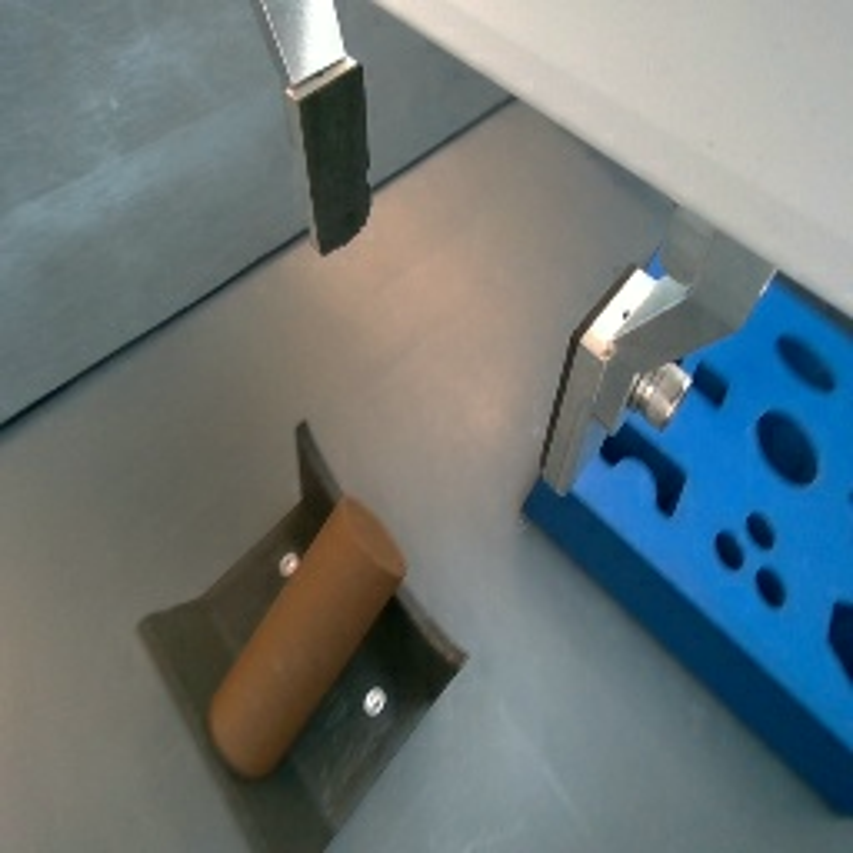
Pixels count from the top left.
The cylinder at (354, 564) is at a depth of 22.4 cm.
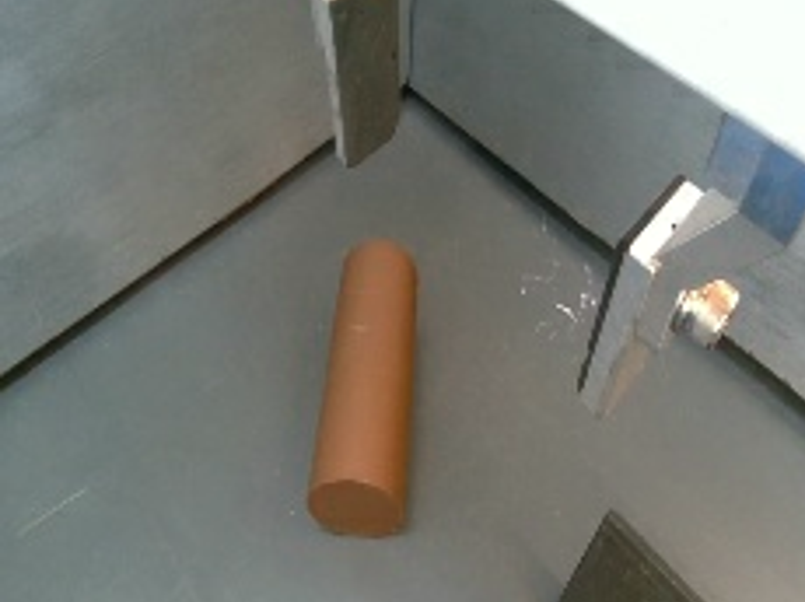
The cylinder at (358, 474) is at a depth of 21.3 cm.
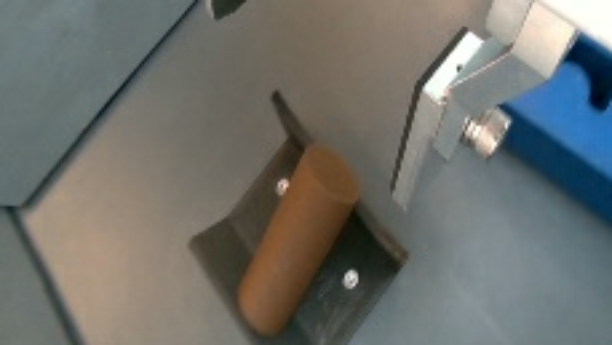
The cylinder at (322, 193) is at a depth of 24.5 cm.
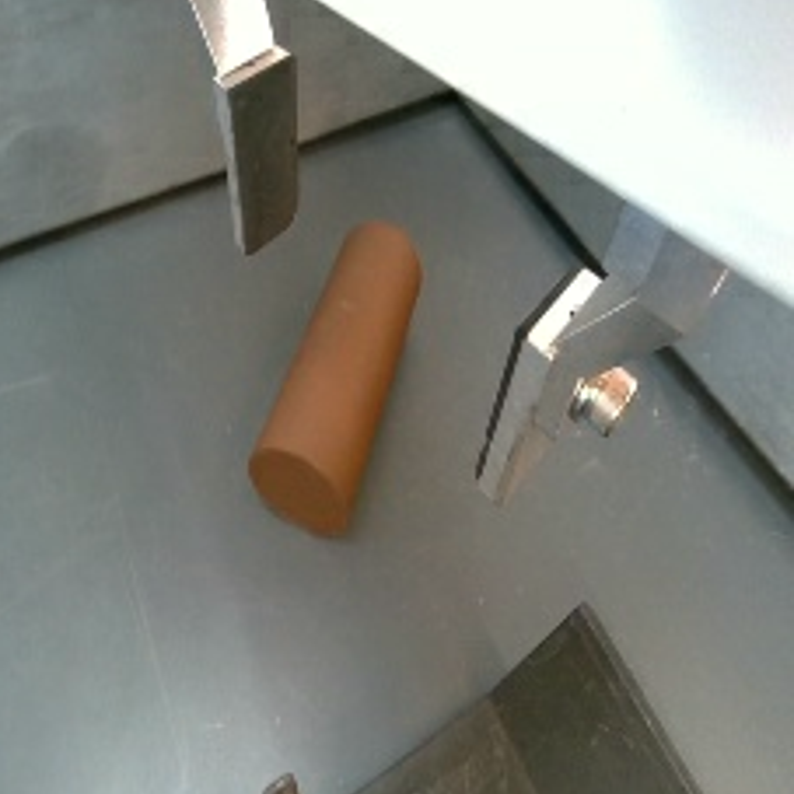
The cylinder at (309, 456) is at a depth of 18.9 cm.
